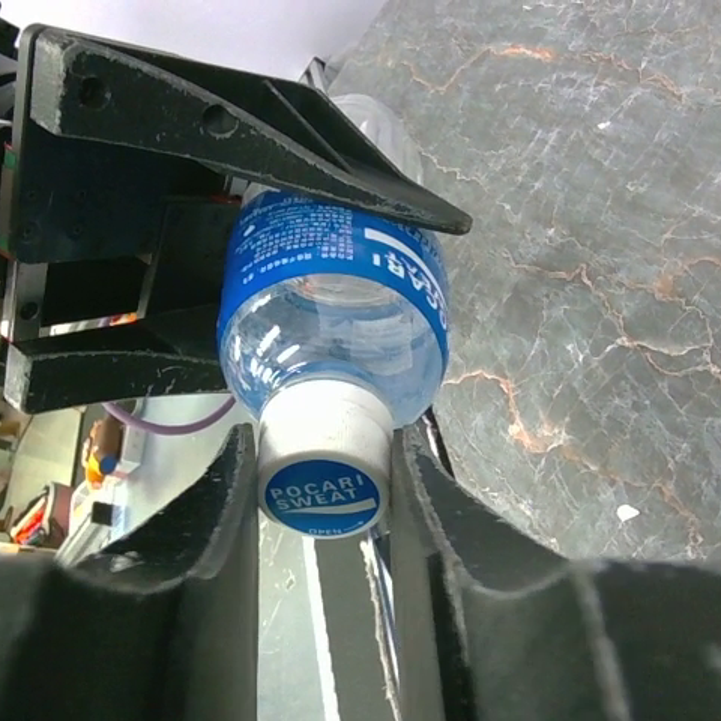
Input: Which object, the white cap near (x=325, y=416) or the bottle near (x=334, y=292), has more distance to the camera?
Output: The bottle is further.
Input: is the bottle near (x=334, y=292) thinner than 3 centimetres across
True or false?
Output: False.
